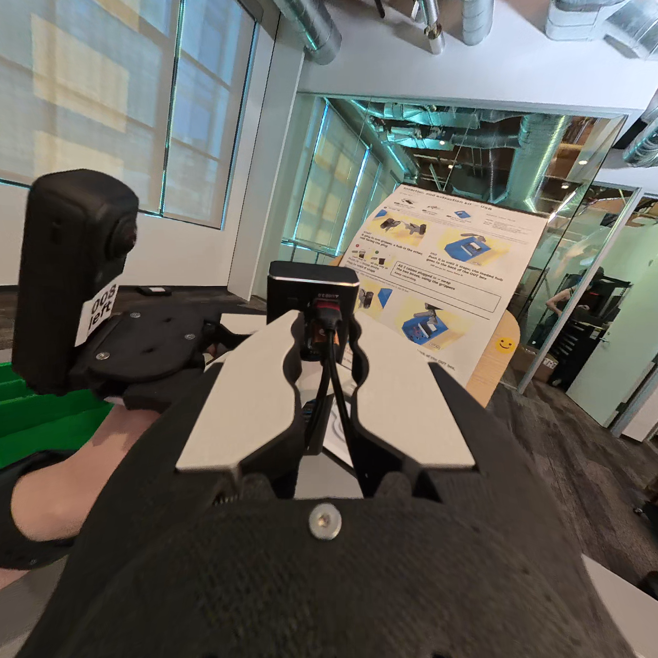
The hub at (313, 288) is how far from the camera? Answer in feet. Answer: 0.5 feet
how far away is the green bin at (43, 420) from the camera in this shot
Answer in feet. Answer: 1.3 feet
depth of the gold plug at (315, 334)
Answer in feet. Answer: 0.5 feet
In this picture, how far from the camera is the spot at (424, 49)? Answer in feet. Answer: 7.7 feet
farther from camera: the spot at (419, 138) or the red plug at (325, 306)? Answer: the spot at (419, 138)
